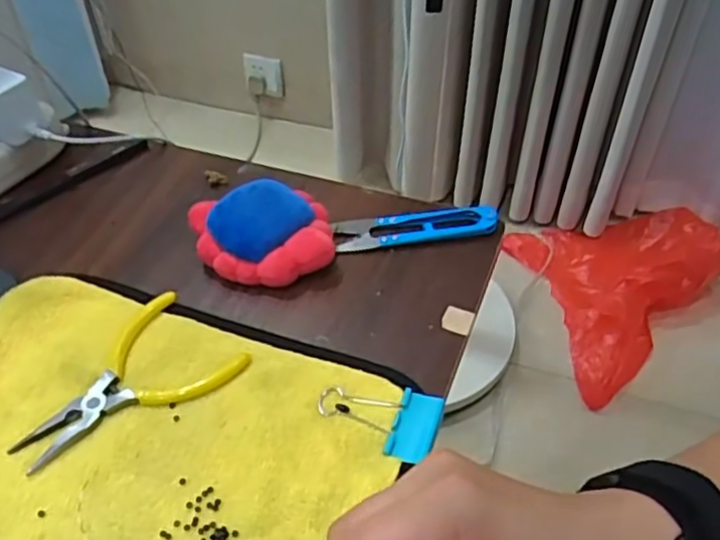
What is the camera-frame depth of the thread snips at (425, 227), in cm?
43.6
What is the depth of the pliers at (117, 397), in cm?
35.8
